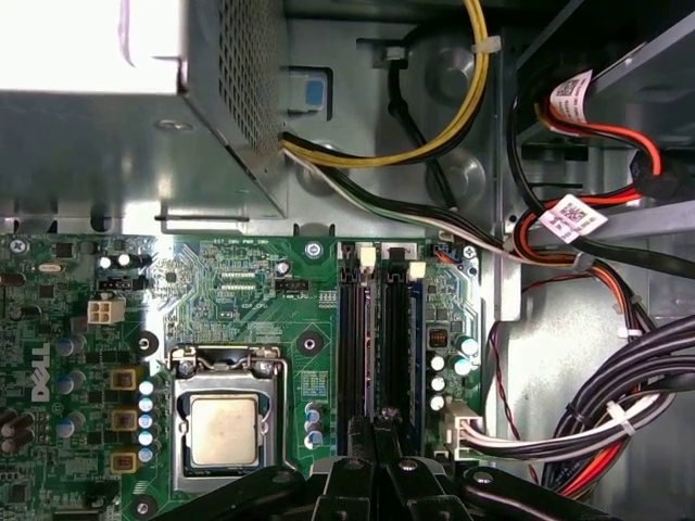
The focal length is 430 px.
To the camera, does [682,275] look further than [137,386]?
No

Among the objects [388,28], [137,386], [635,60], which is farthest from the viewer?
[388,28]

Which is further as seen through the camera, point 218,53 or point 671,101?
point 671,101

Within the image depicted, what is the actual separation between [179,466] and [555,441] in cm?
15.7

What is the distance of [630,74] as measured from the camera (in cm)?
13.3

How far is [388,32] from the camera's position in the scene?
213 millimetres

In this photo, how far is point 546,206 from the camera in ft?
0.499

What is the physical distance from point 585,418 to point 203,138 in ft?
0.527

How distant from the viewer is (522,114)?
17.8 cm

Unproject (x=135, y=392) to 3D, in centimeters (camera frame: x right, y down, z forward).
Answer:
(-9.5, 5.7, 19.3)

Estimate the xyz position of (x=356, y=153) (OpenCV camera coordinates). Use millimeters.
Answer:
(5, -56, 212)

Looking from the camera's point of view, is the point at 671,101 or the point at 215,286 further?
the point at 215,286

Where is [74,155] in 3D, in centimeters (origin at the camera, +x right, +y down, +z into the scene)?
(-5.8, -2.4, 9.1)

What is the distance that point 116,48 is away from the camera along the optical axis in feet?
0.186

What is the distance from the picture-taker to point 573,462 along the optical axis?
15.6 cm

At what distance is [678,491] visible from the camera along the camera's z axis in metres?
0.228

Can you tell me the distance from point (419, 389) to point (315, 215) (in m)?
0.094

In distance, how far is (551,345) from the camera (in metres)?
0.222

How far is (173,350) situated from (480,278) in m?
0.147

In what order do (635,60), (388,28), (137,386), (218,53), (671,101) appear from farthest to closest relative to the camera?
(388,28)
(137,386)
(671,101)
(635,60)
(218,53)

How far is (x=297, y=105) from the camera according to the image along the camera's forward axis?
21.1cm

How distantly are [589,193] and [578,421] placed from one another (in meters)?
0.113

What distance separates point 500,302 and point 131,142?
0.583 ft
